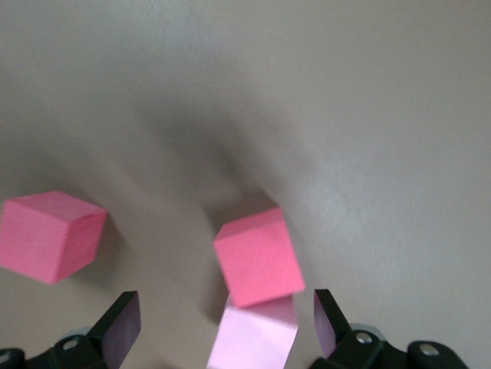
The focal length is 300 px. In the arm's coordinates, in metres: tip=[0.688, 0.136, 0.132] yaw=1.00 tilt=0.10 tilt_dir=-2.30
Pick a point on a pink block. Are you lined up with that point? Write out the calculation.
Pink block: pixel (255, 250)
Going straight down, the gripper lands at: (242, 250)
Error right in the picture ≈ 0.011 m
Error up in the picture ≈ 0.000 m
Picture right, in the arm's axes = (cos(yaw), sin(yaw)) = (cos(1.00), sin(1.00)) = (0.540, 0.841)
Picture up, in the arm's axes = (-sin(yaw), cos(yaw)) = (-0.841, 0.540)
Move = error right × picture right + error up × picture up = 0.011 × (0.540, 0.841) + 0.000 × (-0.841, 0.540) = (0.006, 0.009) m
New position = tip + move = (0.688, 0.136) + (0.006, 0.009) = (0.694, 0.145) m
Length of the move = √(0.006² + 0.009²) = 0.011 m
Lined up (within 0.02 m)? 0.011 < 0.02, so yes
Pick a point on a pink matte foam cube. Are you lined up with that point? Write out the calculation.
Pink matte foam cube: pixel (50, 230)
Going straight down, the gripper lands at: (242, 250)
Error right in the picture ≈ -0.166 m
Error up in the picture ≈ 0.014 m
Picture right, in the arm's axes = (cos(yaw), sin(yaw)) = (cos(1.00), sin(1.00)) = (0.540, 0.841)
Picture up, in the arm's axes = (-sin(yaw), cos(yaw)) = (-0.841, 0.540)
Move = error right × picture right + error up × picture up = -0.166 × (0.540, 0.841) + 0.014 × (-0.841, 0.540) = (-0.101, -0.132) m
New position = tip + move = (0.688, 0.136) + (-0.101, -0.132) = (0.587, 0.004) m
Length of the move = √((-0.101)² + (-0.132)²) = 0.166 m
Lined up (within 0.02 m)? 0.166 ≥ 0.02, so no
